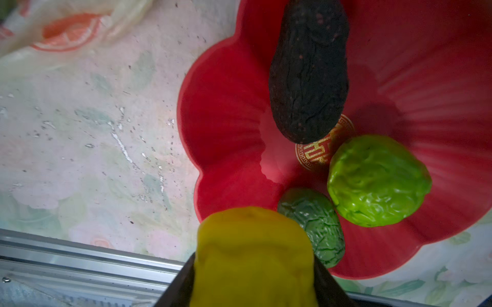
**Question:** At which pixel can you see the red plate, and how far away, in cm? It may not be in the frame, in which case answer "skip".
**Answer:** column 226, row 106, 13.7 cm

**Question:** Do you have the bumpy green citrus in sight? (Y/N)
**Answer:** Y

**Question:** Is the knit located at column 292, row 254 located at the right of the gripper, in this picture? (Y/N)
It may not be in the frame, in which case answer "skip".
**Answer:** skip

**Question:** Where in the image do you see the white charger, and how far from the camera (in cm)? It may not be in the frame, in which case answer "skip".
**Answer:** skip

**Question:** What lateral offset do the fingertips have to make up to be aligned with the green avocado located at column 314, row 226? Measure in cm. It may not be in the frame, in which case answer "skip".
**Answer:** right: 5.6

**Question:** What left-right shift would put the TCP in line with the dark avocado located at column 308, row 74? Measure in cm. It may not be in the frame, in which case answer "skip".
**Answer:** right: 3.5

